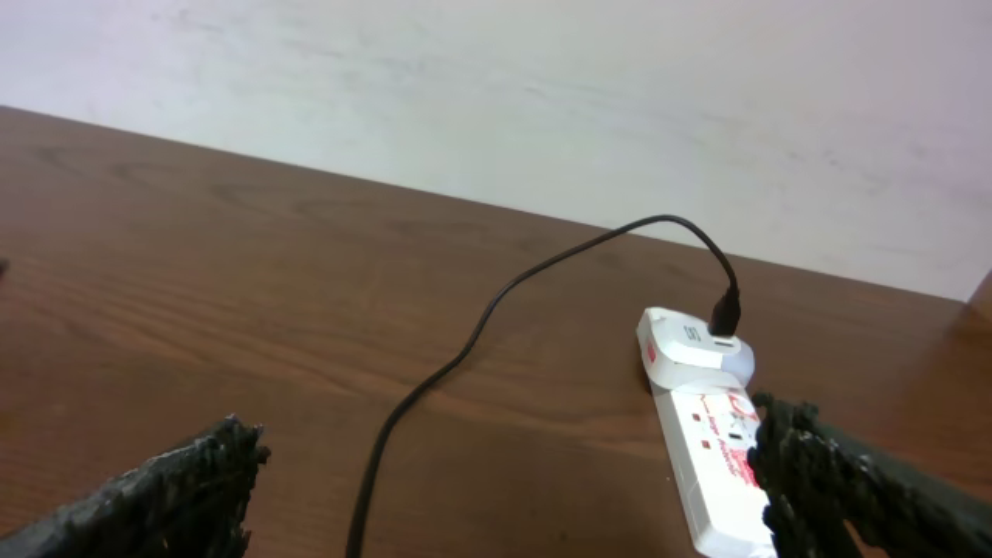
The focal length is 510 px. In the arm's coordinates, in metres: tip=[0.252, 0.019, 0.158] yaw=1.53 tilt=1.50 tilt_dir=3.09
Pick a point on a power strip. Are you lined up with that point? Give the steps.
Power strip: at (698, 365)
Where the gripper would land if lowered straight down: below the picture
Offset right in the picture ≈ 0.152 m
Offset up in the picture ≈ 0.196 m
Picture right, in the arm's axes = (cos(yaw), sin(yaw)) = (cos(1.53), sin(1.53)) = (0.041, 0.999)
Picture up, in the arm's axes = (-sin(yaw), cos(yaw)) = (-0.999, 0.041)
Move = offset right × picture right + offset up × picture up = 0.152 × (0.041, 0.999) + 0.196 × (-0.999, 0.041) = (-0.190, 0.160) m
Goal = tip + move = (0.252, 0.019) + (-0.190, 0.160) = (0.062, 0.179) m
Length of the move = √((-0.190)² + 0.160²) = 0.248 m
Lined up (within 0.02 m)? 0.248 ≥ 0.02, so no
